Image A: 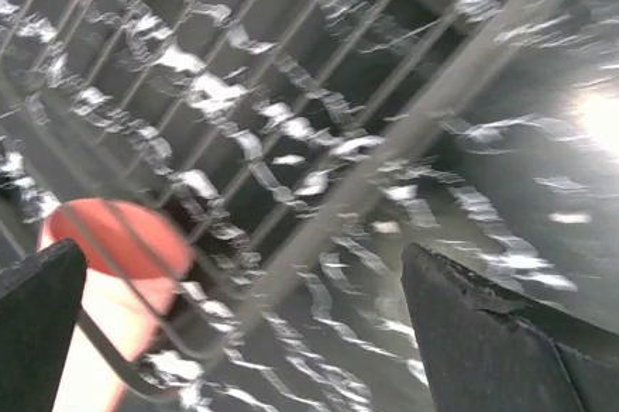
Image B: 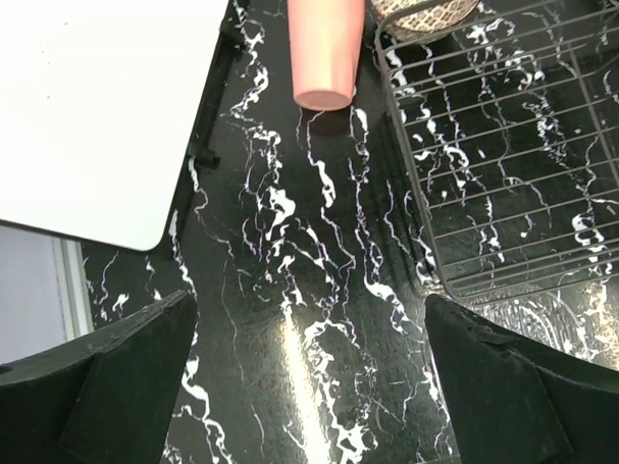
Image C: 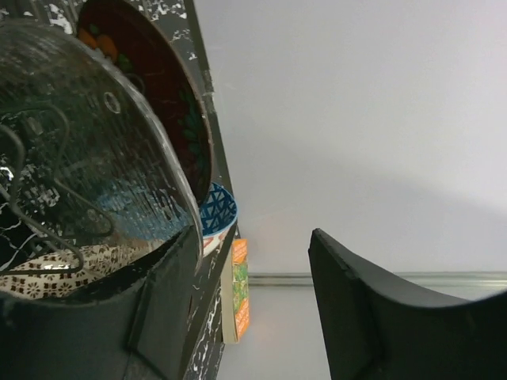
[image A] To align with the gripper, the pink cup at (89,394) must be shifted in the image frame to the right.
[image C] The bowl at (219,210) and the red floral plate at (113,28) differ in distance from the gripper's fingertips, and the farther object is the red floral plate.
